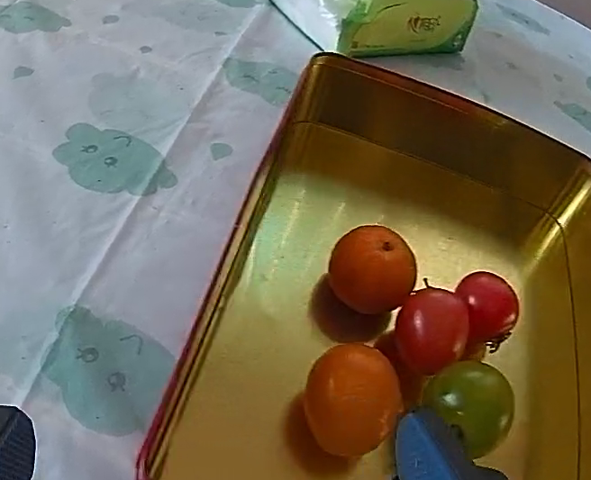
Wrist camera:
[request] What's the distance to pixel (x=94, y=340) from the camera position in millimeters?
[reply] 199 mm.
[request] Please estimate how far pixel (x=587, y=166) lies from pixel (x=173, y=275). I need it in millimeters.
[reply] 230 mm.
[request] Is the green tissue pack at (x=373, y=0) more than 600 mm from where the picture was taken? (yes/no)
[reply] No.
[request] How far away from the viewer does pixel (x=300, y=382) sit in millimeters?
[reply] 210 mm.
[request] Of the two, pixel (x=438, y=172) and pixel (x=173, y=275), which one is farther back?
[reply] Pixel (x=438, y=172).
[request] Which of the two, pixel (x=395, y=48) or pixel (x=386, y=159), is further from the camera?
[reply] Pixel (x=395, y=48).
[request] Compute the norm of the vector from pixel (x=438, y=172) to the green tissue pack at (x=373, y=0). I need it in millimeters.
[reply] 129 mm.
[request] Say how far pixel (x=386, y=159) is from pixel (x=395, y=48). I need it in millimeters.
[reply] 123 mm.
